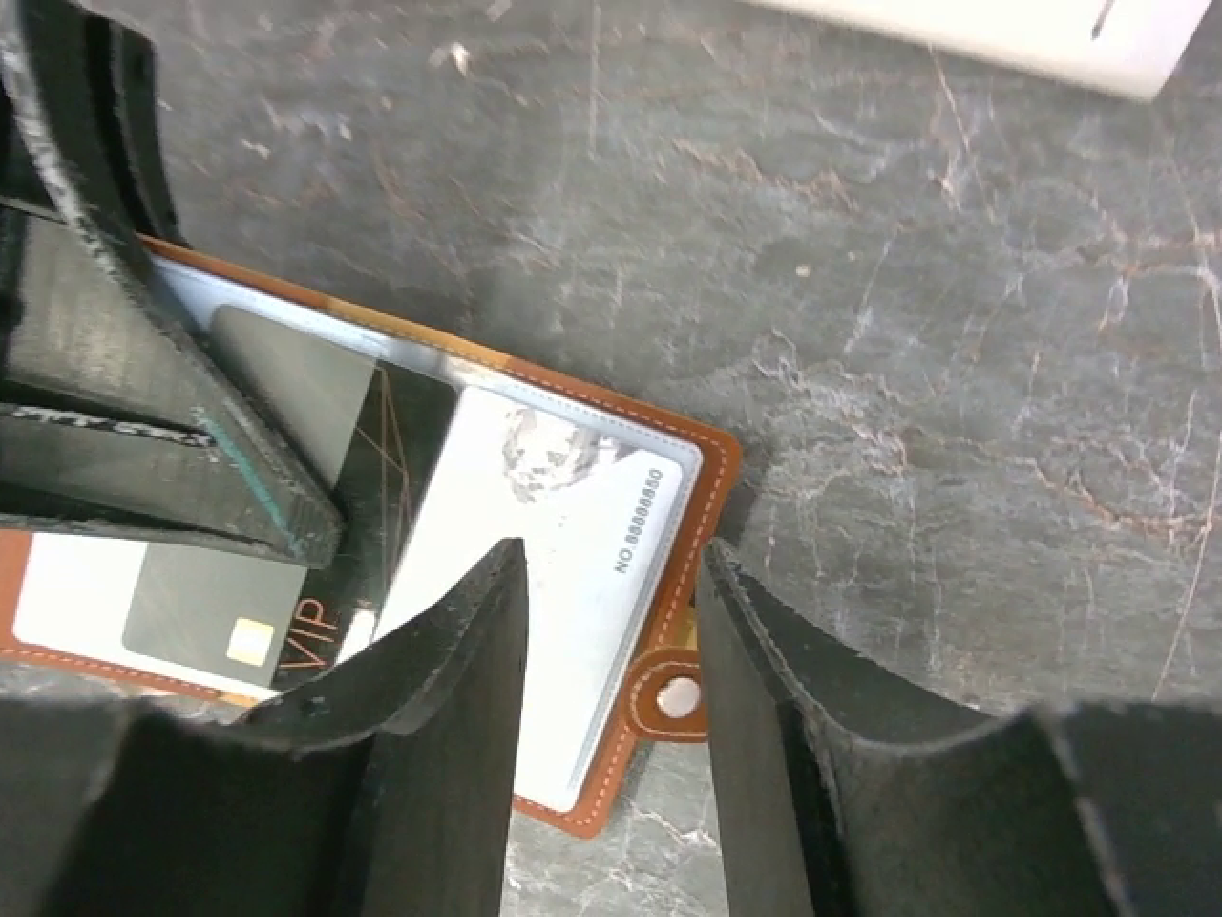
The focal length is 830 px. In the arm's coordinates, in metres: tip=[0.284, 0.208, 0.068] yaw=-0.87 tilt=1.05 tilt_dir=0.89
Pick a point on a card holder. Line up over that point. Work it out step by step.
Card holder: at (661, 688)
Going straight down, the gripper lands at: (668, 556)
Offset right in the image ≈ -0.004 m
Offset up in the image ≈ -0.031 m
Image right, in the arm's axes = (cos(yaw), sin(yaw)) = (cos(-0.87), sin(-0.87)) = (0.645, -0.764)
Image up, in the arm's axes = (-sin(yaw), cos(yaw)) = (0.764, 0.645)
Move = offset right × image right + offset up × image up = -0.004 × (0.645, -0.764) + (-0.031) × (0.764, 0.645) = (-0.026, -0.017) m
Goal = tip + move = (0.284, 0.208) + (-0.026, -0.017) = (0.258, 0.191) m
Distance to move = √((-0.026)² + (-0.017)²) = 0.031 m
Lined up to begin with (within 0.02 m)? 0.031 ≥ 0.02, so no
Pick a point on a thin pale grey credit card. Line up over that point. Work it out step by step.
Thin pale grey credit card: at (216, 602)
Going straight down, the gripper lands at: (668, 556)
Offset right in the image ≈ -0.099 m
Offset up in the image ≈ -0.011 m
Image right, in the arm's axes = (cos(yaw), sin(yaw)) = (cos(-0.87), sin(-0.87)) = (0.645, -0.764)
Image up, in the arm's axes = (-sin(yaw), cos(yaw)) = (0.764, 0.645)
Move = offset right × image right + offset up × image up = -0.099 × (0.645, -0.764) + (-0.011) × (0.764, 0.645) = (-0.072, 0.069) m
Goal = tip + move = (0.284, 0.208) + (-0.072, 0.069) = (0.212, 0.277) m
Distance to move = √((-0.072)² + 0.069²) = 0.100 m
Lined up to begin with (within 0.02 m)? 0.100 ≥ 0.02, so no
